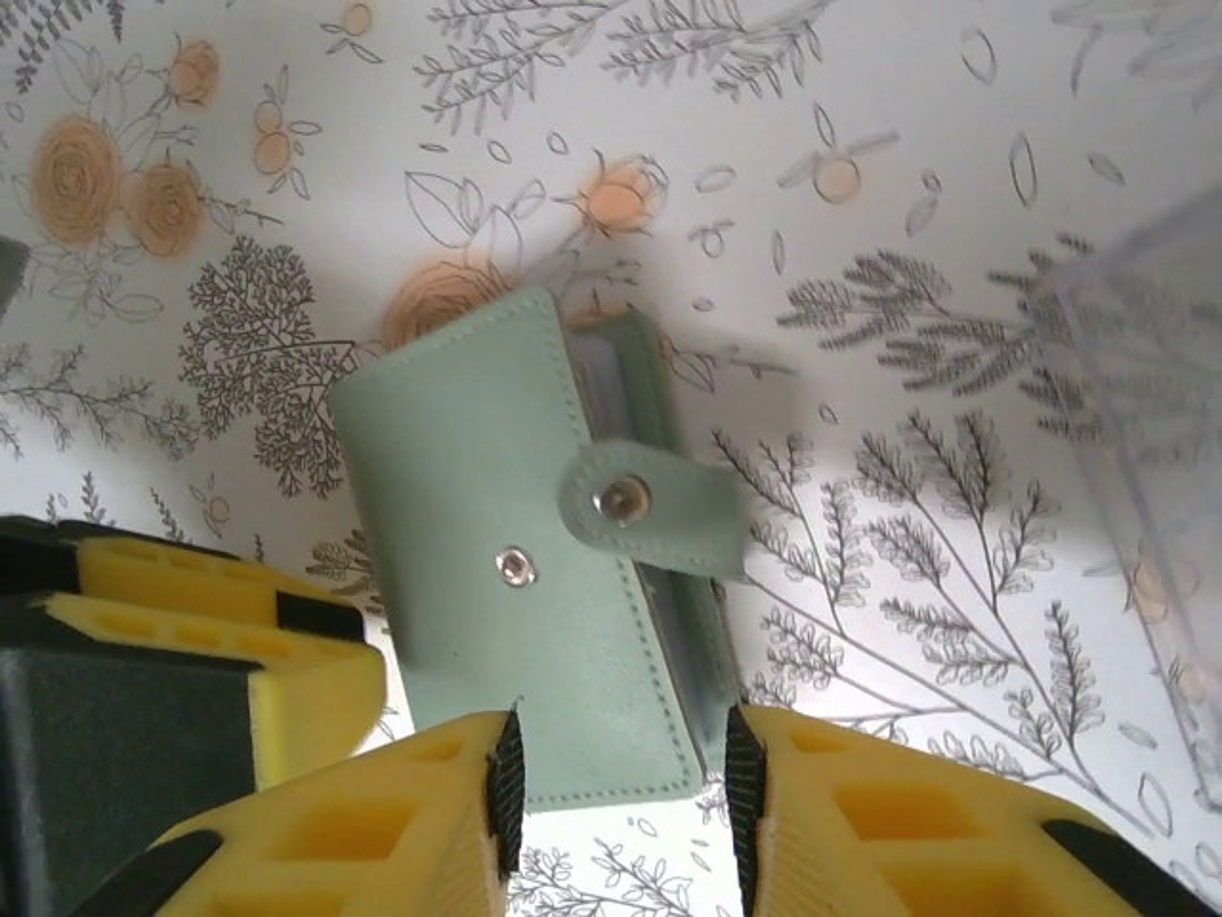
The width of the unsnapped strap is 22 mm.
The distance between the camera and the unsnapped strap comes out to 140 mm.
